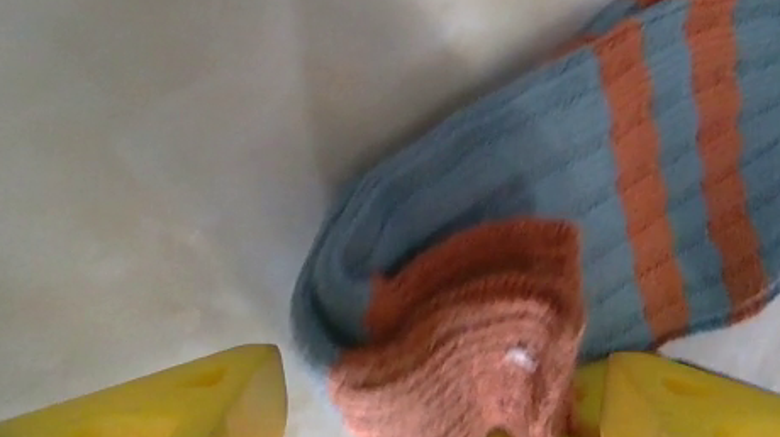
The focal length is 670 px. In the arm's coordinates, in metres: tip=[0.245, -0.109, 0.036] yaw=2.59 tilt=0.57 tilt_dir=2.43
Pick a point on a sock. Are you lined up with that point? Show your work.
Sock: at (618, 202)
Spot straight below the gripper: (435, 368)
Gap right in the picture ≈ 0.046 m
Gap up in the picture ≈ 0.006 m
Picture right, in the arm's axes = (cos(yaw), sin(yaw)) = (cos(2.59), sin(2.59)) = (-0.852, 0.524)
Picture up, in the arm's axes = (-sin(yaw), cos(yaw)) = (-0.524, -0.852)
Move = gap right * picture right + gap up * picture up = 0.046 * (-0.852, 0.524) + 0.006 * (-0.524, -0.852) = (-0.042, 0.019) m
New position = tip + move = (0.245, -0.109) + (-0.042, 0.019) = (0.203, -0.090) m
Length of the move = sqrt((-0.042)^2 + 0.019^2) = 0.046 m
Lined up (within 0.02 m)? 0.046 >= 0.02, so no
